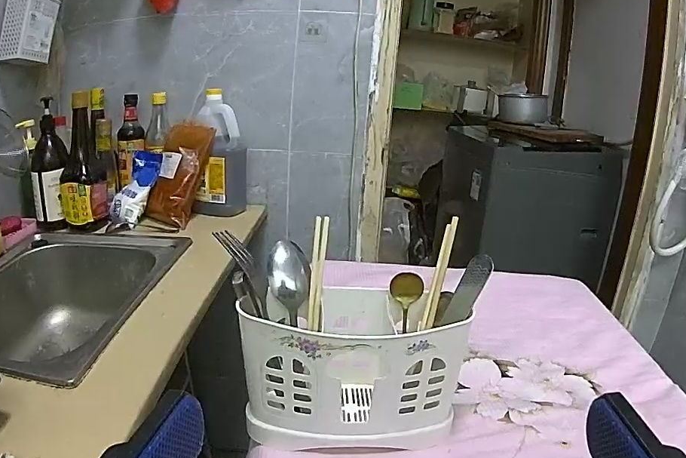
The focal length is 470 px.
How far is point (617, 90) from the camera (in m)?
1.461
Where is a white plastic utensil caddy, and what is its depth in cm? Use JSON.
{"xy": [358, 382], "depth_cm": 34.7}
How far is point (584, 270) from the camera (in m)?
1.544
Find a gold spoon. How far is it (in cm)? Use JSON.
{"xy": [404, 287], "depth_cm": 39.0}
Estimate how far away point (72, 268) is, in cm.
70.7
